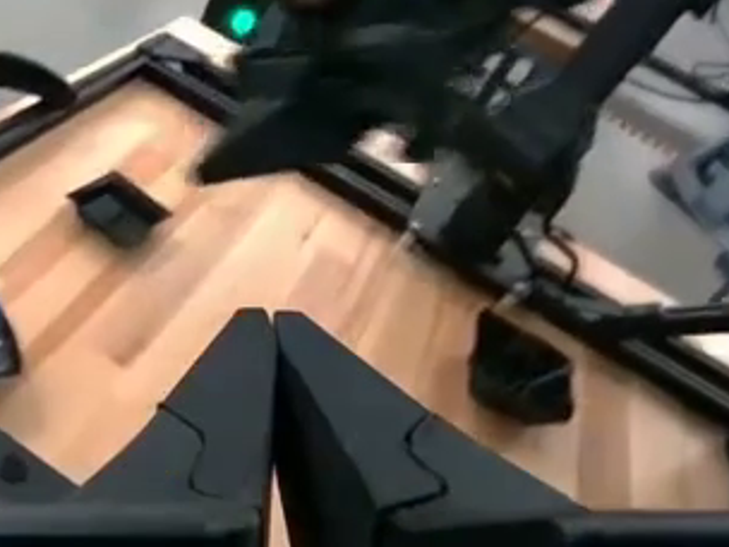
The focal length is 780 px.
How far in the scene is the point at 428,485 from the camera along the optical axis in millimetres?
64

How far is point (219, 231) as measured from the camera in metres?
0.636

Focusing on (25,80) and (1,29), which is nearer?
(25,80)

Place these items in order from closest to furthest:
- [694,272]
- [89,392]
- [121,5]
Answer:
[89,392], [694,272], [121,5]

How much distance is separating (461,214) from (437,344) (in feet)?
0.487

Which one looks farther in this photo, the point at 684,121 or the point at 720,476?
the point at 684,121

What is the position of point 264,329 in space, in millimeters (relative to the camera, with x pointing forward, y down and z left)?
(99, 7, 13)

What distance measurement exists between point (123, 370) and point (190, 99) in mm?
366

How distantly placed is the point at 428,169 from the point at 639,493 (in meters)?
0.368

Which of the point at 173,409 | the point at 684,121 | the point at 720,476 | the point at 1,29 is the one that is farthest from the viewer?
the point at 684,121

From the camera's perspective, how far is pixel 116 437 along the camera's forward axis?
1.463ft

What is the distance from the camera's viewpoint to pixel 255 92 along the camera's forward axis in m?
0.402

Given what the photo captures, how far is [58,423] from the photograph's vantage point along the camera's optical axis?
431 mm

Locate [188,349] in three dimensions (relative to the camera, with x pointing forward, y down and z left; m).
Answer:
(0.525, 0.052, 0.121)

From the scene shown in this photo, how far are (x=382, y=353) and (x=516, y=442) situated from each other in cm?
11.8

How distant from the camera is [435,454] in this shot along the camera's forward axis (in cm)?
7.0

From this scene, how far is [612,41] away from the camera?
2.108 ft

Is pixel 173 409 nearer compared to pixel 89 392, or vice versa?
pixel 173 409

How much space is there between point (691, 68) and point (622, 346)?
1.320 meters

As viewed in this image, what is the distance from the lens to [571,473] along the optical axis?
2.073ft

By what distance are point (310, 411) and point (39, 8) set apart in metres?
2.898

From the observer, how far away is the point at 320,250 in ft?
2.251

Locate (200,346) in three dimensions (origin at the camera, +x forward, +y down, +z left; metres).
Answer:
(0.533, 0.051, 0.115)
